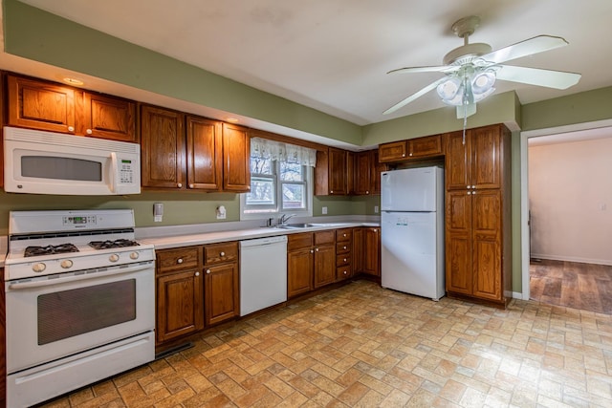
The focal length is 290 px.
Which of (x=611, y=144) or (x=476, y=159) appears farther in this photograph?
(x=611, y=144)

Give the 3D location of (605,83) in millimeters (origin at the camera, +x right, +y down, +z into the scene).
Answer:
(3145, -1264, 3027)

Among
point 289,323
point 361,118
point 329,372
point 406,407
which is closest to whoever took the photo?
point 406,407

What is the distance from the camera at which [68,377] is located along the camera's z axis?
1.90 m

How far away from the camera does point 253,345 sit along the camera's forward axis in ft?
8.43

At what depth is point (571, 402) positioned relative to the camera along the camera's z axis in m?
1.82

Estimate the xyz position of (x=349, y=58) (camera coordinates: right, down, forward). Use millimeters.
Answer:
(369, -1234, 2449)

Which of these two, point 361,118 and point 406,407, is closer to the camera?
point 406,407

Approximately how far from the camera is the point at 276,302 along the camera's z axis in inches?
131

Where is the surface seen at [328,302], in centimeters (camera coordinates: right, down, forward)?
(28, 124, 363)

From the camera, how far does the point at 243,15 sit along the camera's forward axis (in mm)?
1896

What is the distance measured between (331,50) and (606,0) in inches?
67.5

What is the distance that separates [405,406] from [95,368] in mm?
2100

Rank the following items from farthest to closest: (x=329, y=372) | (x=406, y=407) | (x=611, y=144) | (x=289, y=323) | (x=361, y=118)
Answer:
(x=611, y=144) > (x=361, y=118) > (x=289, y=323) > (x=329, y=372) > (x=406, y=407)

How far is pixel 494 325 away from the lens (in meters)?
2.94

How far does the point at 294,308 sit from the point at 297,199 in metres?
1.68

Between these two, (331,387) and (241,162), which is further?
(241,162)

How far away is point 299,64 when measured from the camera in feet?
8.36

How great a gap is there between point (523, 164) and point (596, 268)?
127 inches

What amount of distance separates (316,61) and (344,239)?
2543 mm

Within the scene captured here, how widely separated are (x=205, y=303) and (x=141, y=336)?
580mm

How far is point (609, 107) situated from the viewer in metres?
3.11

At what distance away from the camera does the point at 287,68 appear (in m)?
2.62
